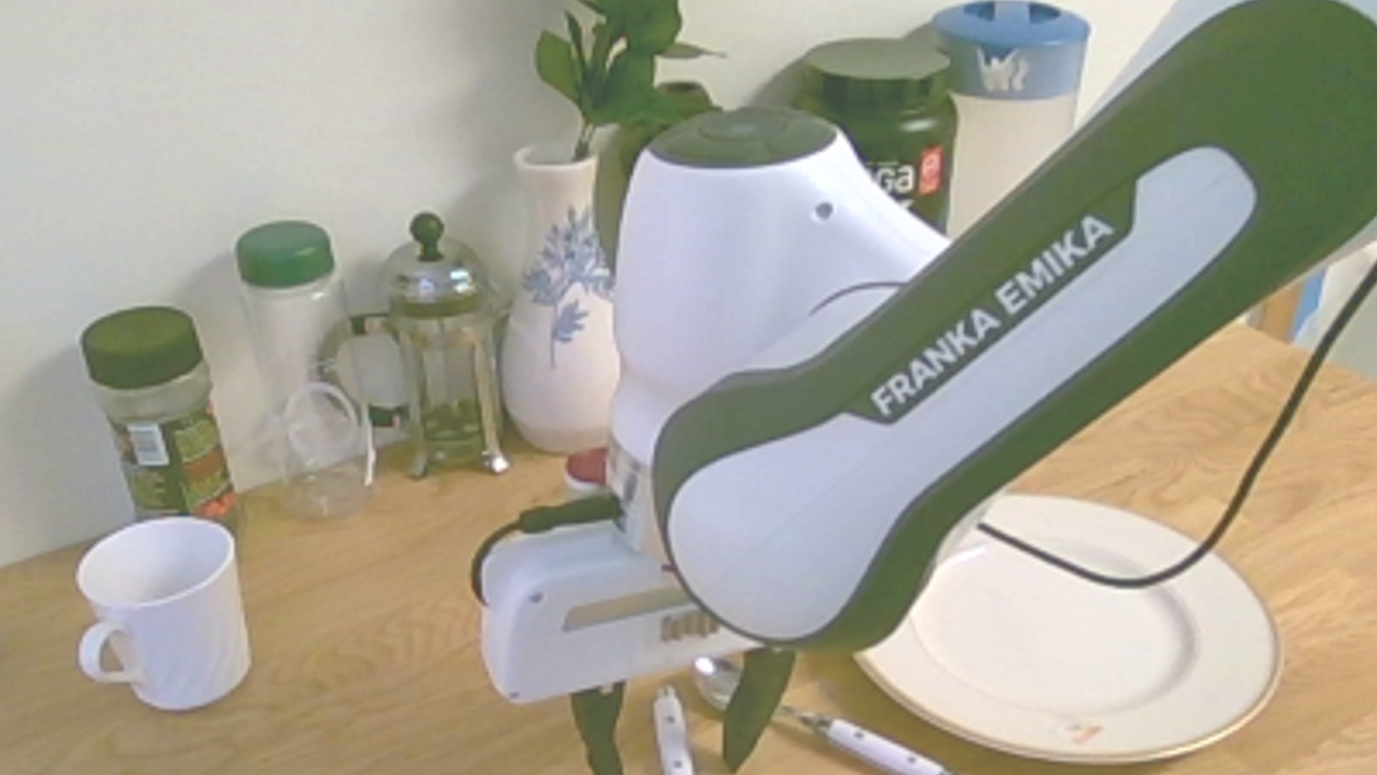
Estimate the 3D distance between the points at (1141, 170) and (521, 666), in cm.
34.9
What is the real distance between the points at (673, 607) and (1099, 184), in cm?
31.5
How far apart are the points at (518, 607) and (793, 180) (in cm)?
21.1
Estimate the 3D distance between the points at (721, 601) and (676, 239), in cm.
13.6
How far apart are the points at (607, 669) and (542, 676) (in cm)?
3.1
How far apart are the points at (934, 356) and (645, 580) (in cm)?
24.5
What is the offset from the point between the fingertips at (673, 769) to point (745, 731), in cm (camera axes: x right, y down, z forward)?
3.8, -2.0, -0.5
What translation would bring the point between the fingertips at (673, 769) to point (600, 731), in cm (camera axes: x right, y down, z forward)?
-3.4, -2.6, -6.0
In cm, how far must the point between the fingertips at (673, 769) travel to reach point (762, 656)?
8.9
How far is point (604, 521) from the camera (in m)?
0.575
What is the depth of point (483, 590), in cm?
57.5
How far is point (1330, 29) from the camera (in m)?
0.299
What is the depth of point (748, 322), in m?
0.492
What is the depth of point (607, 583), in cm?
58.0
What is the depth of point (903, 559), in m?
0.402
